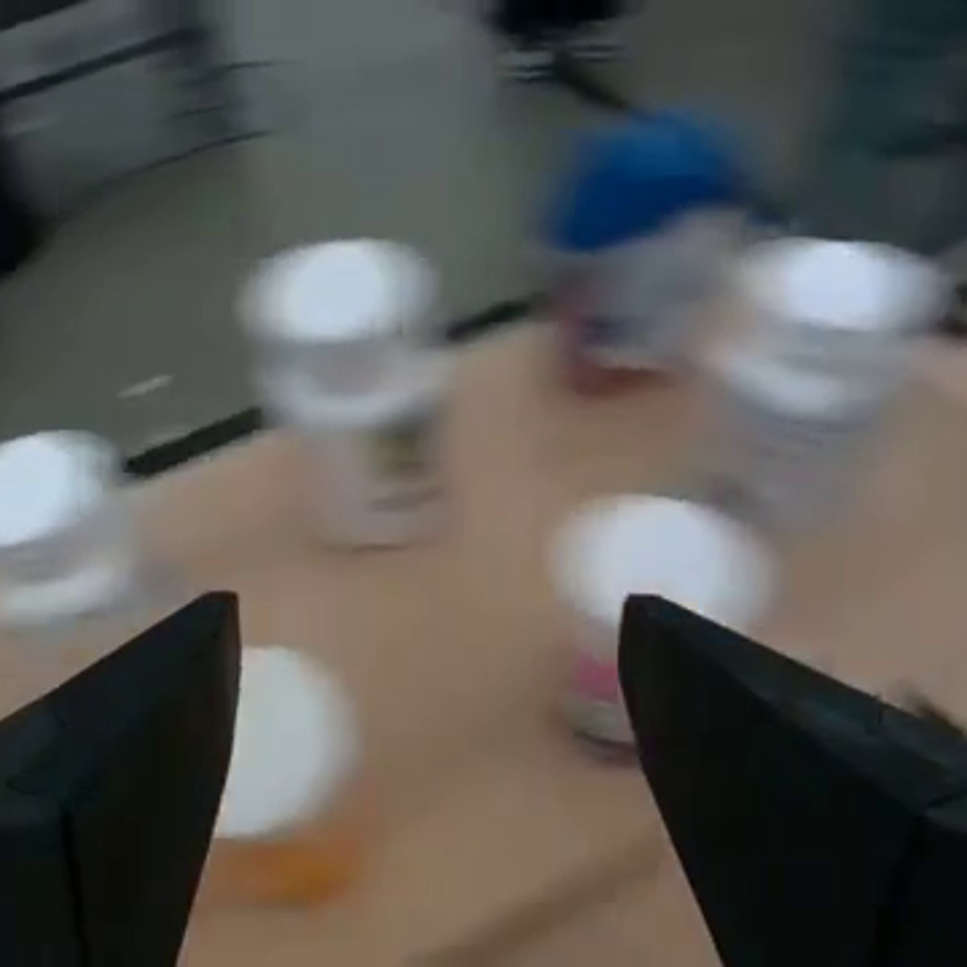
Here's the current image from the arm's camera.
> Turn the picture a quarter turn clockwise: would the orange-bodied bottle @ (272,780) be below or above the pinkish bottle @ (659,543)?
Above
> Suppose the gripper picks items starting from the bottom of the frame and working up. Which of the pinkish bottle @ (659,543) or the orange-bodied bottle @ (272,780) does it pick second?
The pinkish bottle
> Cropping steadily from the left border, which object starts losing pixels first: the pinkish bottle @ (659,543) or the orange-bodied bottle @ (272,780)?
The orange-bodied bottle
